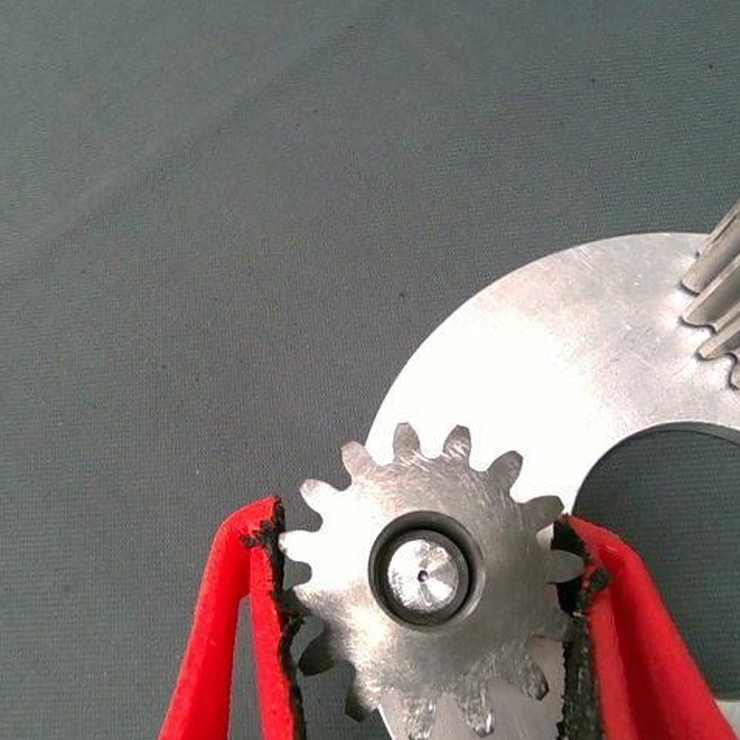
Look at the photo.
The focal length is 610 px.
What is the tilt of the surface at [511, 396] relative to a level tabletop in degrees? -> 1
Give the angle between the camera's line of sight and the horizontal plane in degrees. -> 72
